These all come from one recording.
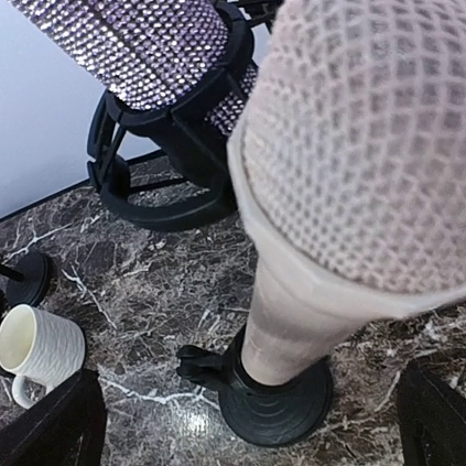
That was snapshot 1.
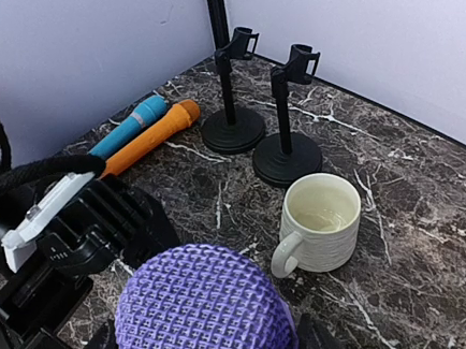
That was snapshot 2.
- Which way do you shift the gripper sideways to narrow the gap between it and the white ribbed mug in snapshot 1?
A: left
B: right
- A
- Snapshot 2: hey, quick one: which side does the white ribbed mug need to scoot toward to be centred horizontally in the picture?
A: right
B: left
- B
